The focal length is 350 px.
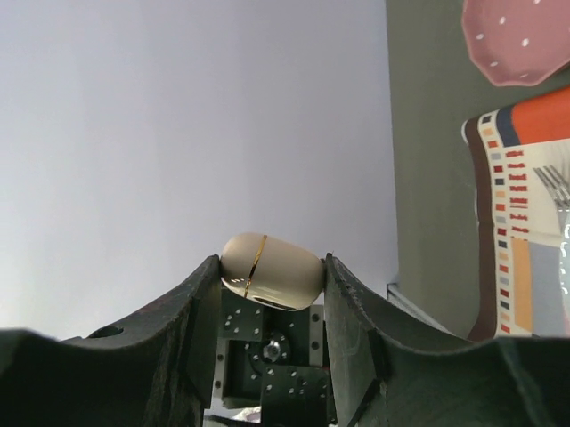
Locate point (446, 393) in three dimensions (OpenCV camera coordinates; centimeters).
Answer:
(2.2, 2.4, 4.7)

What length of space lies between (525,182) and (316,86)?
444 millimetres

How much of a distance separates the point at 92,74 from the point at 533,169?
0.712 meters

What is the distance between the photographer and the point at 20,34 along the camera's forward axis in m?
0.631

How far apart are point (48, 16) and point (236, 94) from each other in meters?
0.366

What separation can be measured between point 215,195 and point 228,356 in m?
0.452

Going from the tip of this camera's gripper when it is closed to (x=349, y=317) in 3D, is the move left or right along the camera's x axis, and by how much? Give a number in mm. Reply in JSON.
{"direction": "right", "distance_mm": 21}

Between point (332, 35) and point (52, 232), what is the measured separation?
2.192 feet

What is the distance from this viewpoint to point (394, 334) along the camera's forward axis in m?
0.072

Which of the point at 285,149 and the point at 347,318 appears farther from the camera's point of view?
the point at 285,149

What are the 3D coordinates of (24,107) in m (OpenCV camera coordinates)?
(-0.486, -0.204, 0.643)

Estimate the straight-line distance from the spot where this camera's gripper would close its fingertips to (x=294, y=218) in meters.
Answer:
0.562

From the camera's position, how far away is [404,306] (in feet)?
2.205

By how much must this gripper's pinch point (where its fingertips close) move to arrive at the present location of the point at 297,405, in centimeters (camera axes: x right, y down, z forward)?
(1.2, 11.0, 8.9)

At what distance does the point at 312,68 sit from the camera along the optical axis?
681 mm

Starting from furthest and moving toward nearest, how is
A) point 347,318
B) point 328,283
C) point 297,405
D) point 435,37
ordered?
point 435,37, point 297,405, point 328,283, point 347,318

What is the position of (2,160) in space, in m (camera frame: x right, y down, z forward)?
(-0.533, -0.105, 0.650)

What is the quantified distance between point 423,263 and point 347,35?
1.505 feet

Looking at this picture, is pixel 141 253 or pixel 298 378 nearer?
pixel 298 378

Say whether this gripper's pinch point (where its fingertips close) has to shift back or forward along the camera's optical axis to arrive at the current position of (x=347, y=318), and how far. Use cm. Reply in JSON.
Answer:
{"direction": "back", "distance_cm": 5.4}

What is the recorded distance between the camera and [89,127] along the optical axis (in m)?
0.658

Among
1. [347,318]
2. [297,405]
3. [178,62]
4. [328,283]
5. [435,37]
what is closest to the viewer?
[347,318]

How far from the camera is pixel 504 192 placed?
14.78 inches

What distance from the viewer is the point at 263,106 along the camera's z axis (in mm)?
682

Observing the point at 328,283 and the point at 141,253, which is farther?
the point at 141,253

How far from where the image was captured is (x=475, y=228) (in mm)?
437

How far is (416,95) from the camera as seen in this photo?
558 mm
